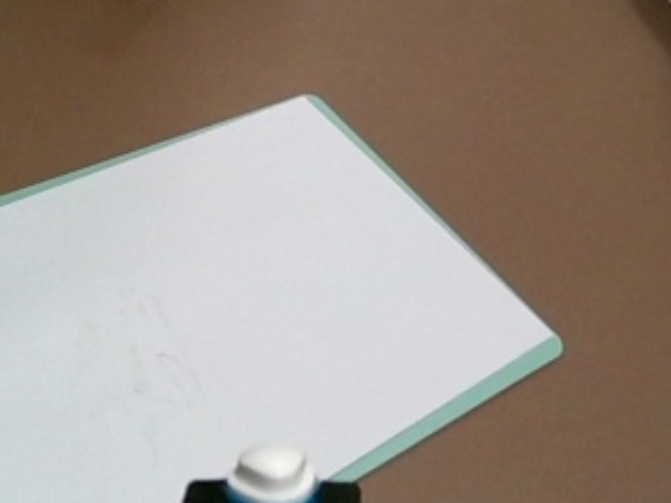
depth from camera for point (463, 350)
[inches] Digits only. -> 16.7
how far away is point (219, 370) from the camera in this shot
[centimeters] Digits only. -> 39.7
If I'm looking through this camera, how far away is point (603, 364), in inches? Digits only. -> 17.0
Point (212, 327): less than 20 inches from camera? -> Yes.
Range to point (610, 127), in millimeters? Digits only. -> 558
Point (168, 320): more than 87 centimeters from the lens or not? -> No.
